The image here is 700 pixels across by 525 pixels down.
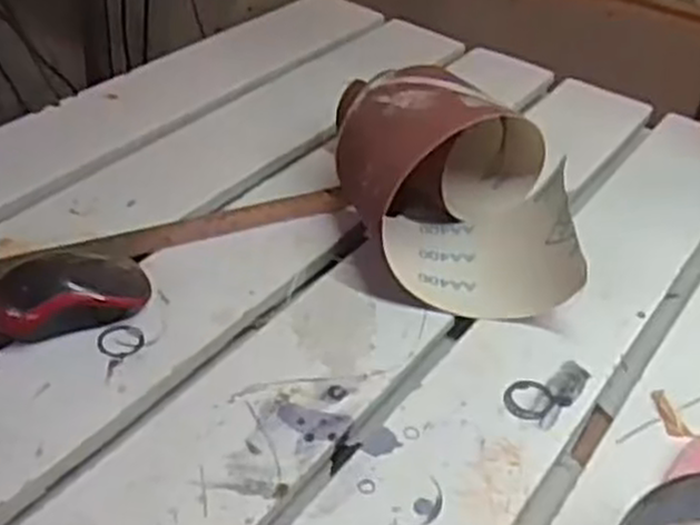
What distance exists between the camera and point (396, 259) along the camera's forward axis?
0.600 metres

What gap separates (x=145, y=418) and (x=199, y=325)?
3.18 inches

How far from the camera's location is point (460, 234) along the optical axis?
62.8 centimetres

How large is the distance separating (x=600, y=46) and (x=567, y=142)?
0.959 feet

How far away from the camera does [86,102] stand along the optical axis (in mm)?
735

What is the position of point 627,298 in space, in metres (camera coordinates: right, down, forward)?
(0.192, 0.025, 0.603)

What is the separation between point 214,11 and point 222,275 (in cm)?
71.9

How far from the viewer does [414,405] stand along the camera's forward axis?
502 millimetres

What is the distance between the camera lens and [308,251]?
1.985 ft

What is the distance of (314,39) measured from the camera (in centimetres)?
87.1

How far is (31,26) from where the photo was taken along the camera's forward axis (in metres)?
1.536

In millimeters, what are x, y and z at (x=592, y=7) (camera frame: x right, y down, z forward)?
(284, -300, 1021)

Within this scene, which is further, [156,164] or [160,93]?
[160,93]

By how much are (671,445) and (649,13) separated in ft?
2.143

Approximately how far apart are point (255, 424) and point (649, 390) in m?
0.243

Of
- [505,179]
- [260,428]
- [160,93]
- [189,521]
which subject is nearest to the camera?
[189,521]

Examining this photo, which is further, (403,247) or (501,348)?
(403,247)

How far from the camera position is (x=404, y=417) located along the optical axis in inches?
19.45

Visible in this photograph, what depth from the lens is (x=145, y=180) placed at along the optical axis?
0.654m

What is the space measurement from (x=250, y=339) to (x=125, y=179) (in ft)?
0.641

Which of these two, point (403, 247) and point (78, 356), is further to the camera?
point (403, 247)

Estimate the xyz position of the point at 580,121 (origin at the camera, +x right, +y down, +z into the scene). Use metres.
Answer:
(0.216, -0.132, 0.817)

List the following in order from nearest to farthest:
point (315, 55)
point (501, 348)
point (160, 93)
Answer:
point (501, 348), point (160, 93), point (315, 55)
